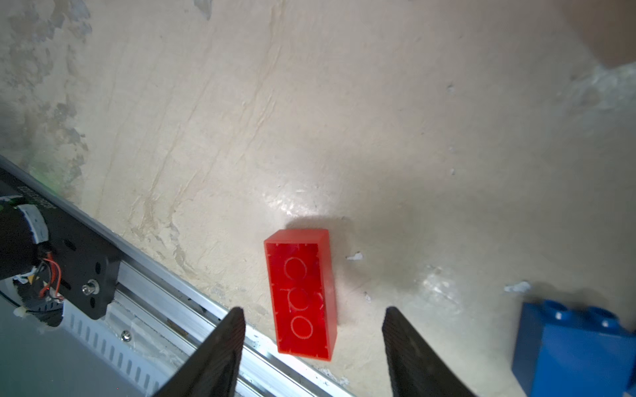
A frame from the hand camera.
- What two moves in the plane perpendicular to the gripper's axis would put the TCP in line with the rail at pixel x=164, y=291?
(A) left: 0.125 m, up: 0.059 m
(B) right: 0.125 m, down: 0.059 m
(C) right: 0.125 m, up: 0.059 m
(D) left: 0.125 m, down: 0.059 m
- (D)
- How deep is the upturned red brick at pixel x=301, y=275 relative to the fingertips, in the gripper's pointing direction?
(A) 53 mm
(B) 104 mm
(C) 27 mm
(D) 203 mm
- (C)
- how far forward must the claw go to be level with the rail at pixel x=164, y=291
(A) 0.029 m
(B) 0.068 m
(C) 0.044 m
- (B)
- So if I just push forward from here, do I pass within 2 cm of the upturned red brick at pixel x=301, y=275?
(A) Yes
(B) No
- (A)
